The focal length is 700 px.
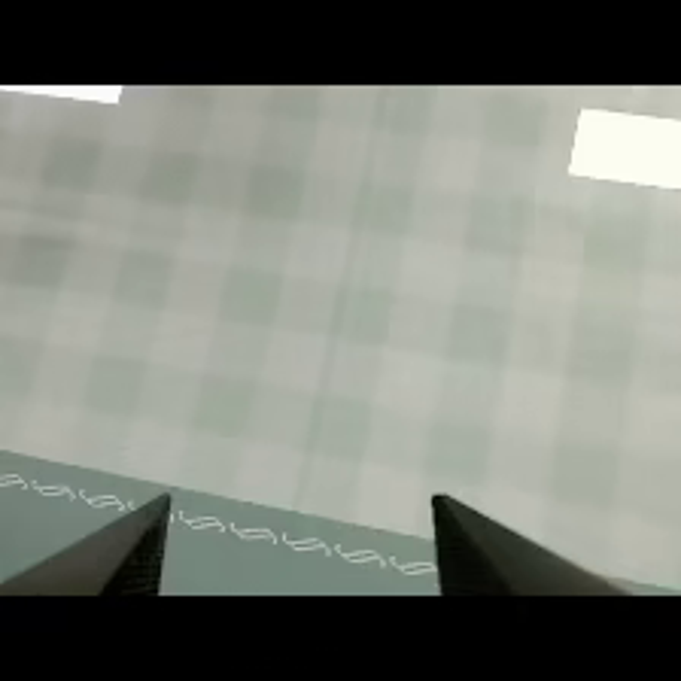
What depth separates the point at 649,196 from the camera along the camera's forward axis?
0.464 metres

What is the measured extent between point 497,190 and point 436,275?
0.239 ft

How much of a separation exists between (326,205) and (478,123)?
119 mm

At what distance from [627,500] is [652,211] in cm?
19.1

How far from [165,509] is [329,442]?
10.84 inches

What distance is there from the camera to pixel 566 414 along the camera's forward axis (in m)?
0.443

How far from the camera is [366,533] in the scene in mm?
440

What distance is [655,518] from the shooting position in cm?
42.3

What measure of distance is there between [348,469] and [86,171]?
0.948 feet

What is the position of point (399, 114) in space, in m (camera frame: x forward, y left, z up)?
(0.491, -0.073, 0.186)

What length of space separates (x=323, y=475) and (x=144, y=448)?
12.1 centimetres

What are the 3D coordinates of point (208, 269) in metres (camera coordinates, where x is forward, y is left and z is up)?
(0.489, 0.061, 0.077)

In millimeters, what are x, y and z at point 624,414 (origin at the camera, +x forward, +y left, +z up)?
(439, -207, -23)

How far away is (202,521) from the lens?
0.453 metres

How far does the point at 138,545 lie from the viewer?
0.163m

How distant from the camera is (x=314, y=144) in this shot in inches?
19.54

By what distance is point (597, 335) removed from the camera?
0.450 m

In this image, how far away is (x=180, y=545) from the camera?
451 millimetres
